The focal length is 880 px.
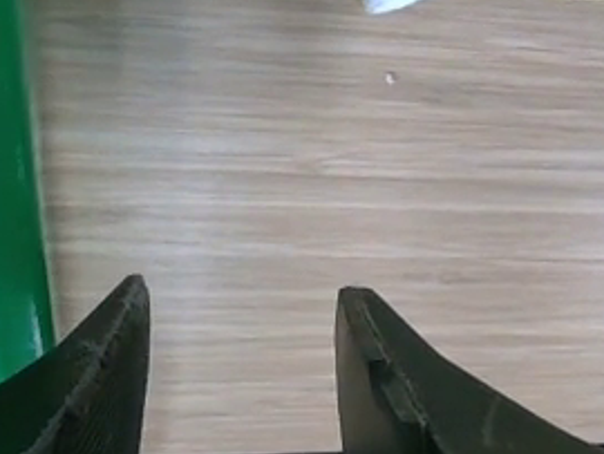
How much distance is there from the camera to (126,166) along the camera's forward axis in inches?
7.49

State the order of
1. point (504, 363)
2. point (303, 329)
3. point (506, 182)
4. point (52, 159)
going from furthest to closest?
point (504, 363), point (303, 329), point (506, 182), point (52, 159)

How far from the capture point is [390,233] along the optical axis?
219 mm

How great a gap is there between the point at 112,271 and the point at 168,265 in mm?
14

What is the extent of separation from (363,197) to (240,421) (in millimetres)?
101

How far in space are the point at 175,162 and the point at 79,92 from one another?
0.028 m

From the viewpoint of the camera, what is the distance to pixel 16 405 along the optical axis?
0.089 meters

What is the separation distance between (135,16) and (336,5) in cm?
3.8

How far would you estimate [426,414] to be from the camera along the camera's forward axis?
0.088 metres

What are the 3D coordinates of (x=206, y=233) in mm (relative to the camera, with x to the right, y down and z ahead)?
(-23, 1, 210)

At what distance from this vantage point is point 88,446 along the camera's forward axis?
0.088 metres

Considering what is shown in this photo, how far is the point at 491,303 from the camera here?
246 mm

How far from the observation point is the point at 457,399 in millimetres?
93

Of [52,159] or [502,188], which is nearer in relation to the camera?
[52,159]

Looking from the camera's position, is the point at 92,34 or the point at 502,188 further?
the point at 502,188

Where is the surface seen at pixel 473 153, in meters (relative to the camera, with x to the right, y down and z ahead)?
(0.039, -0.017, 0.202)

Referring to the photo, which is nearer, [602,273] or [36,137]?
[36,137]

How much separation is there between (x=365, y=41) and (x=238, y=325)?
3.72 inches

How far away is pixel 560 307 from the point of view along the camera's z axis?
9.95 inches

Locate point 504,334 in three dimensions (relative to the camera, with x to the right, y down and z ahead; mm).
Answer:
(58, 31, 259)

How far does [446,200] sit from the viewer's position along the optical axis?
0.213 meters

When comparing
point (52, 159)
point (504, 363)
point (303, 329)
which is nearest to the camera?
point (52, 159)
